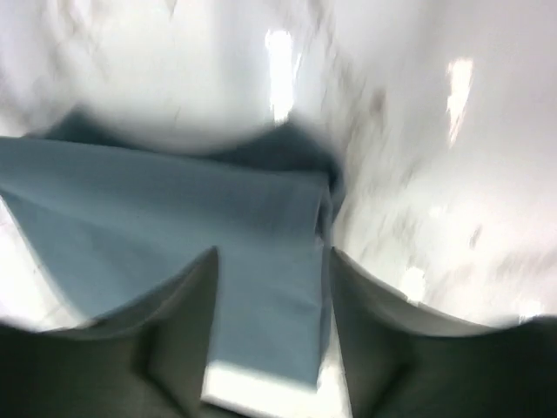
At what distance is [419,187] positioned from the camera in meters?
0.192

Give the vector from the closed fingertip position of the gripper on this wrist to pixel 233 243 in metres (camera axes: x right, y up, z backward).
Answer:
(-0.023, 0.002, -0.046)

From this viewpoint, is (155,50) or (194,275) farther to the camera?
(155,50)

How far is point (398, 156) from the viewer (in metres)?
0.186

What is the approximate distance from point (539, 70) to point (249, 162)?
154 mm

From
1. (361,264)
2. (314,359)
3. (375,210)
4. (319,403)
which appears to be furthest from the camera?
(319,403)

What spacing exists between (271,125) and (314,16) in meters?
0.062

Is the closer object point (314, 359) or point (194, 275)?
point (194, 275)

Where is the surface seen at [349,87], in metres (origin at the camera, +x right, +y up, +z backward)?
(0.037, 0.063, -0.175)

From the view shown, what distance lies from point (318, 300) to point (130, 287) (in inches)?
6.12

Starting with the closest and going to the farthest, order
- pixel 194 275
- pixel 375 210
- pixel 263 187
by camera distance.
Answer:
1. pixel 194 275
2. pixel 263 187
3. pixel 375 210

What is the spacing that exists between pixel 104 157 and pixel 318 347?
0.206 metres

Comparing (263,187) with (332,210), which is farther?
(332,210)

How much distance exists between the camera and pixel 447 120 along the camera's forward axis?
0.552 feet

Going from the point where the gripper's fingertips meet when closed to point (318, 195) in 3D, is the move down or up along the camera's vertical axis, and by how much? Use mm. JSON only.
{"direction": "up", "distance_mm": 28}

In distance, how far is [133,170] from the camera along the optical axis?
202 millimetres

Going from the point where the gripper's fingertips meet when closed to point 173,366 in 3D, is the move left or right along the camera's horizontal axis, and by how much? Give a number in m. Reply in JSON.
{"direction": "left", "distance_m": 0.024}

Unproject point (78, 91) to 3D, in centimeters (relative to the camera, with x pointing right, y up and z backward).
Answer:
(-13.8, 8.3, -23.5)

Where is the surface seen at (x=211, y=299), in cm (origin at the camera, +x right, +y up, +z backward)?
(-2.6, -3.5, -13.4)

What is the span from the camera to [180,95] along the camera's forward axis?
0.690 feet

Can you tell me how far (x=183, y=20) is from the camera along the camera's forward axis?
18.4 centimetres

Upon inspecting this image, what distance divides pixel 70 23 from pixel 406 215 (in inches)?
9.35

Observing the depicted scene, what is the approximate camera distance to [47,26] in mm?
214

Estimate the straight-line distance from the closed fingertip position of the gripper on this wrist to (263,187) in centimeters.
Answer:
4.5

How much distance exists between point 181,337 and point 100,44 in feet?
0.650

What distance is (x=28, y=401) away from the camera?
4.1cm

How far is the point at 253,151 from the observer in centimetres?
21.5
